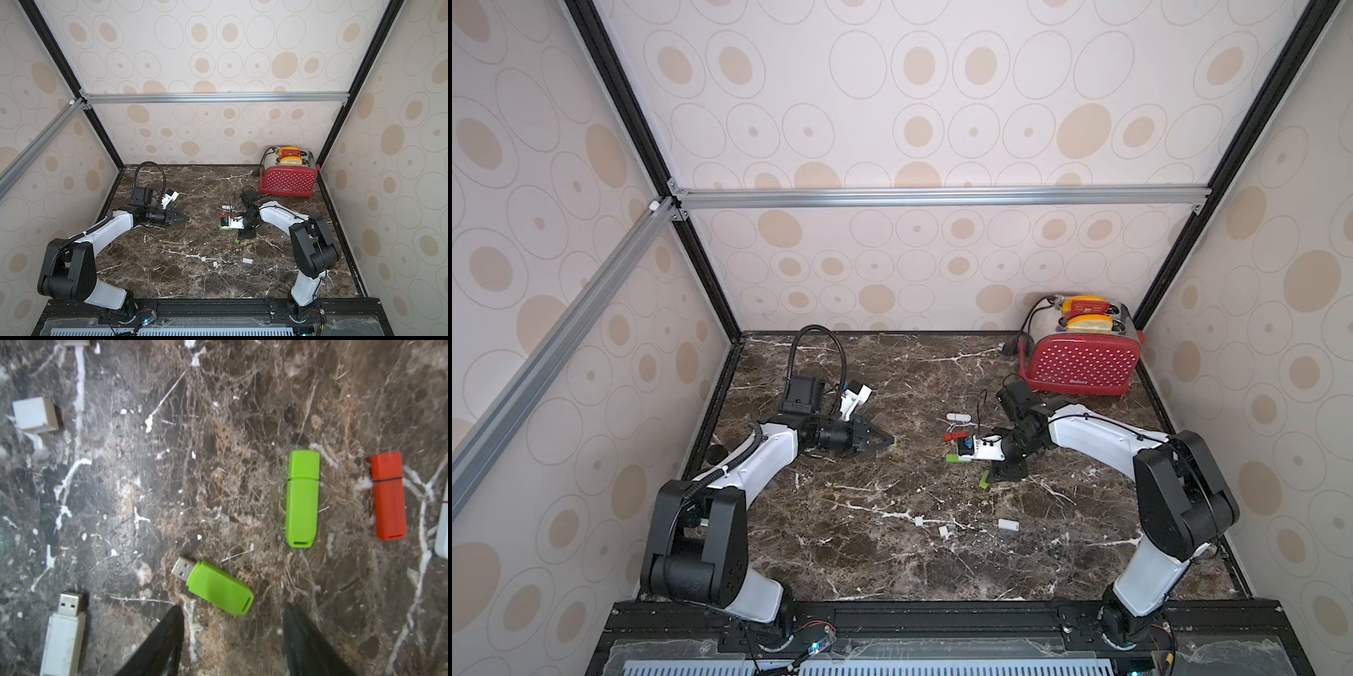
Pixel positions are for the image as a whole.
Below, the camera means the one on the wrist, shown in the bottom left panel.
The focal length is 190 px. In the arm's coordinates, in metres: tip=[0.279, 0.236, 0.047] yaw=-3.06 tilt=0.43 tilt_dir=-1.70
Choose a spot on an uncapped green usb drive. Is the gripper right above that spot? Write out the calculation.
Uncapped green usb drive: pixel (216, 587)
Spot straight below the gripper: (231, 588)
Gap right in the image ≈ -0.010 m
Gap up in the image ≈ 0.001 m
Image right, in the arm's axes = (cos(yaw), sin(yaw)) = (cos(-3.06), sin(-3.06)) = (-0.997, -0.082)
Image up, in the arm's axes = (-sin(yaw), cos(yaw)) = (0.082, -0.997)
Move = gap right · image right + gap up · image up = -0.010 · (-0.997, -0.082) + 0.001 · (0.082, -0.997) = (0.010, 0.000) m
New position = tip + move = (0.279, 0.236) + (0.010, 0.000) = (0.289, 0.236) m
Length of the move = √(0.010² + 0.000²) = 0.010 m
Lined up (within 0.02 m)? 0.010 < 0.02, so yes
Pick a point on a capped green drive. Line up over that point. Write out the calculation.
Capped green drive: pixel (301, 503)
Spot straight below the gripper: (231, 588)
Gap right in the image ≈ 0.044 m
Gap up in the image ≈ 0.053 m
Image right, in the arm's axes = (cos(yaw), sin(yaw)) = (cos(-3.06), sin(-3.06)) = (-0.997, -0.082)
Image up, in the arm's axes = (-sin(yaw), cos(yaw)) = (0.082, -0.997)
Move = gap right · image right + gap up · image up = 0.044 · (-0.997, -0.082) + 0.053 · (0.082, -0.997) = (-0.040, -0.056) m
New position = tip + move = (0.279, 0.236) + (-0.040, -0.056) = (0.239, 0.180) m
Length of the move = √((-0.040)² + (-0.056)²) = 0.069 m
Lined up to begin with (within 0.02 m)? 0.069 ≥ 0.02, so no
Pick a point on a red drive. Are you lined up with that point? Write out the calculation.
Red drive: pixel (389, 497)
Spot straight below the gripper: (231, 588)
Gap right in the image ≈ 0.105 m
Gap up in the image ≈ 0.057 m
Image right, in the arm's axes = (cos(yaw), sin(yaw)) = (cos(-3.06), sin(-3.06)) = (-0.997, -0.082)
Image up, in the arm's axes = (-sin(yaw), cos(yaw)) = (0.082, -0.997)
Move = gap right · image right + gap up · image up = 0.105 · (-0.997, -0.082) + 0.057 · (0.082, -0.997) = (-0.100, -0.065) m
New position = tip + move = (0.279, 0.236) + (-0.100, -0.065) = (0.179, 0.171) m
Length of the move = √((-0.100)² + (-0.065)²) = 0.119 m
Lined up (within 0.02 m)? 0.119 ≥ 0.02, so no
